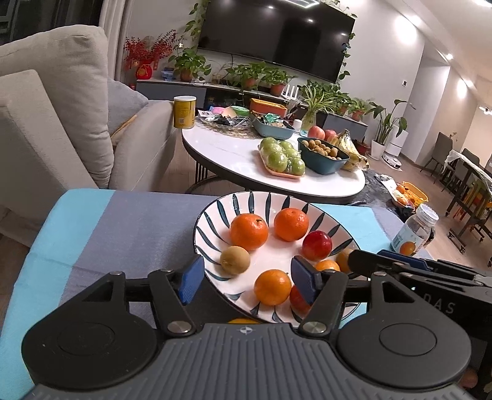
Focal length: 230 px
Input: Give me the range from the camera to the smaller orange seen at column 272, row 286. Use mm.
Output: Seen from the camera, the smaller orange seen at column 272, row 286 lies at a depth of 178 millimeters.
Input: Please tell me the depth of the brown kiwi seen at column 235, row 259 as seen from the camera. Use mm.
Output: From the lens, the brown kiwi seen at column 235, row 259 is about 198 millimeters away.
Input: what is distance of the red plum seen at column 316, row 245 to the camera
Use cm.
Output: The estimated depth of the red plum seen at column 316, row 245 from the camera is 23.6 centimeters.
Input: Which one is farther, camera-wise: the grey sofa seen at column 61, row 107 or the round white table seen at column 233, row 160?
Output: Of the two, the grey sofa seen at column 61, row 107 and the round white table seen at column 233, row 160, the farther is the round white table.
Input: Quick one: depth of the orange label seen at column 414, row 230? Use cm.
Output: In this image, the depth of the orange label seen at column 414, row 230 is roughly 27.4 centimeters.
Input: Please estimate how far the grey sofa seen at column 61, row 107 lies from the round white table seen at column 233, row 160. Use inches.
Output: The straight-line distance between the grey sofa seen at column 61, row 107 and the round white table seen at column 233, row 160 is 19.9 inches.
